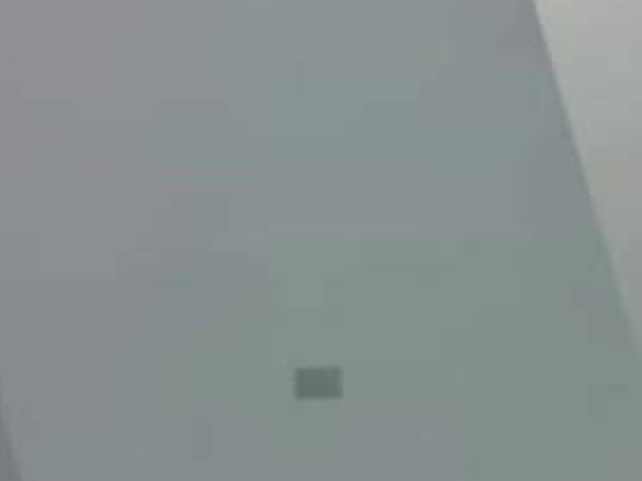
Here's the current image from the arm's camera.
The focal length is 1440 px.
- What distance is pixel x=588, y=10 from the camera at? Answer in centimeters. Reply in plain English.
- Its depth is about 213.7 centimetres.
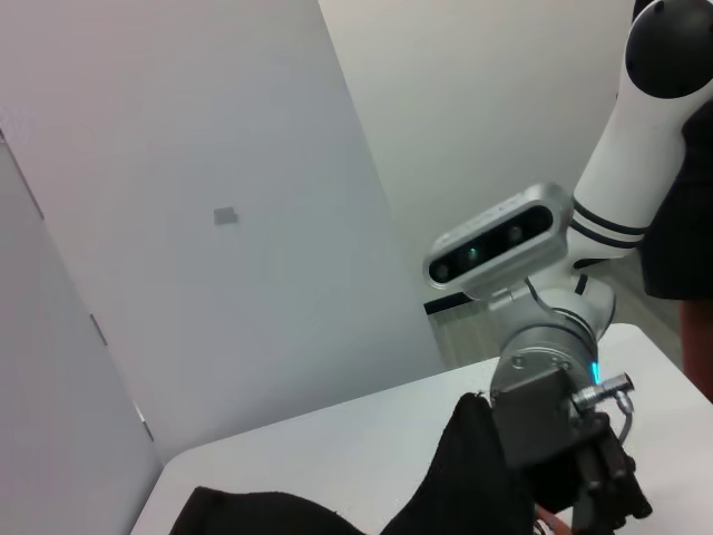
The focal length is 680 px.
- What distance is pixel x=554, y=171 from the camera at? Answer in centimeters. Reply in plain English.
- Its depth is about 229.4 centimetres.
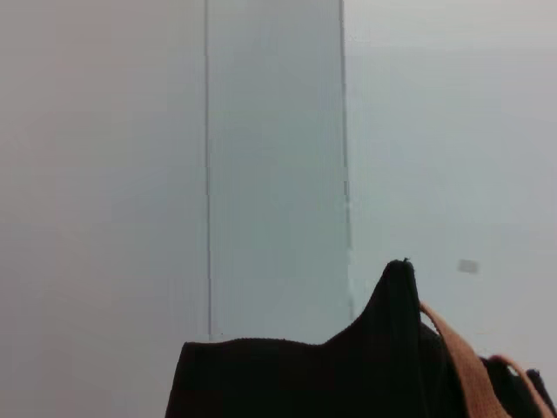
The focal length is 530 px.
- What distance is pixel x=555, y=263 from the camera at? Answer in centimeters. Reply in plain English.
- Its depth is about 85.4 centimetres.
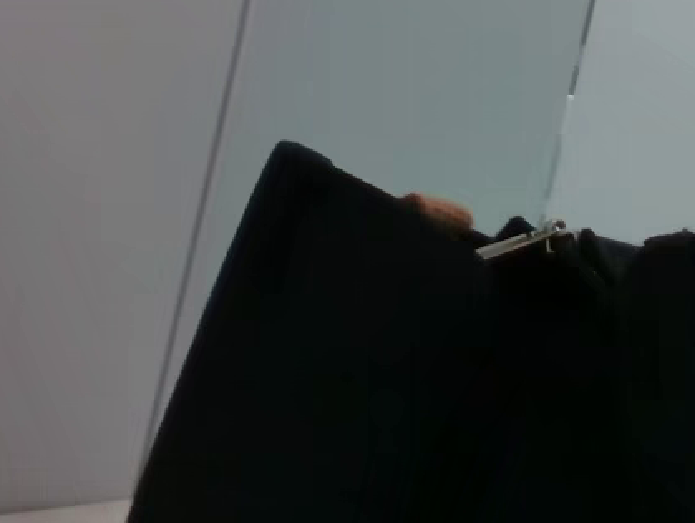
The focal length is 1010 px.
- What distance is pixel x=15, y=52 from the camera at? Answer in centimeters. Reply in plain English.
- Its depth is about 46.0 centimetres.
